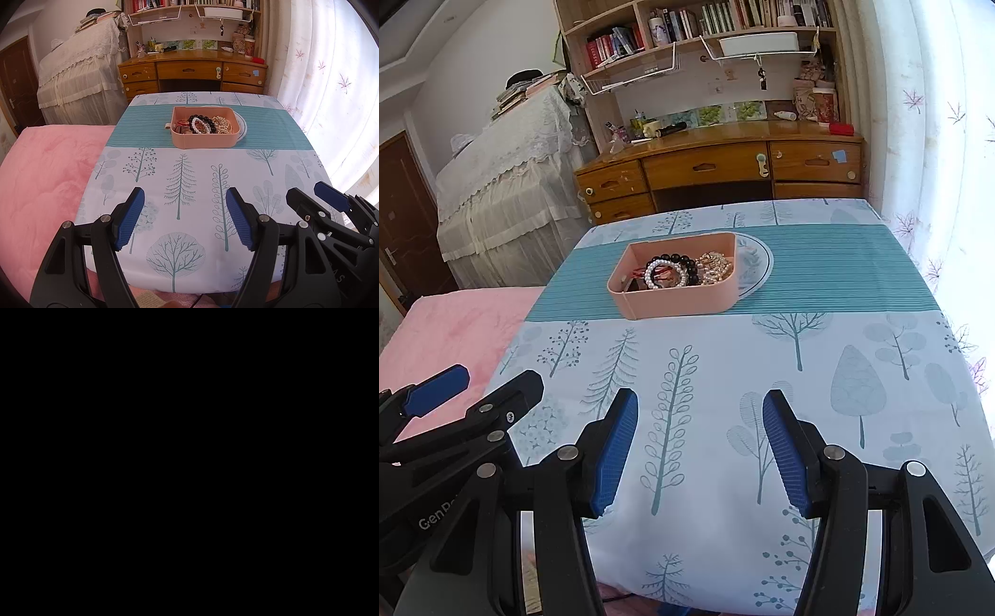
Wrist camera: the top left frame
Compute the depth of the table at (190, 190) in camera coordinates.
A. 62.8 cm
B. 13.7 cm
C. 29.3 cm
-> C
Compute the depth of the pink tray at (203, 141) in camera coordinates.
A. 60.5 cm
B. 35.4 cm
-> B
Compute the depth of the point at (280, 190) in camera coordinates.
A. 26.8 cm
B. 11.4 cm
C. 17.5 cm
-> A
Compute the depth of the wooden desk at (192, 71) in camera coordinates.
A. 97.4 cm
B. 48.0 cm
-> A
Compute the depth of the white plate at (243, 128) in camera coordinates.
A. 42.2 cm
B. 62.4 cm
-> A
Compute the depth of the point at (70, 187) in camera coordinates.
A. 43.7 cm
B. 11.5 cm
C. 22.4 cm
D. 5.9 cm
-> A
